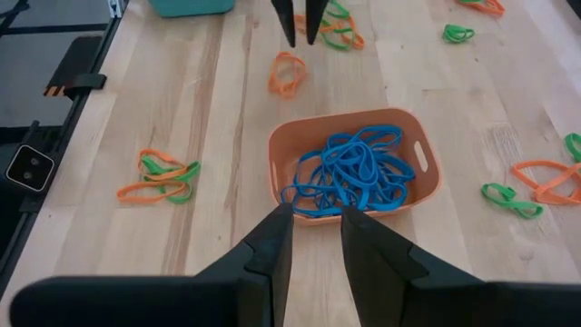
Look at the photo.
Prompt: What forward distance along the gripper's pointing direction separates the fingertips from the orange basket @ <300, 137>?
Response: Roughly 0.21 meters.

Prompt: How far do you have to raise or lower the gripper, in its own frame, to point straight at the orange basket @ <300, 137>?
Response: 0.03 meters down.

